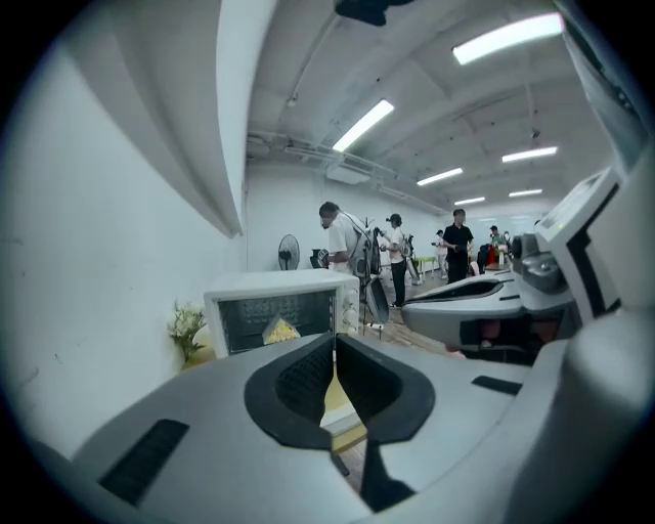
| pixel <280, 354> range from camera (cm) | 7.4 |
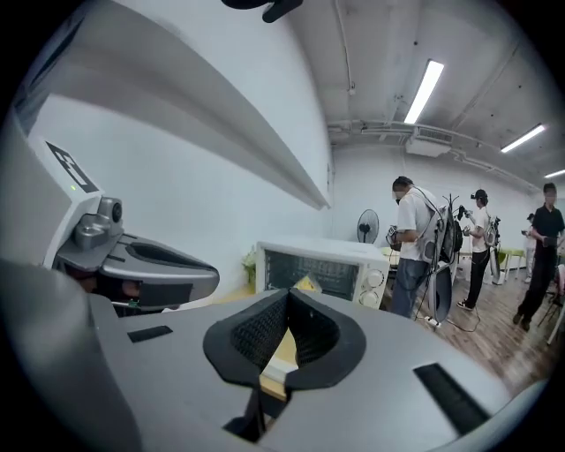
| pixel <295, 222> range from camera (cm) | 132.0 |
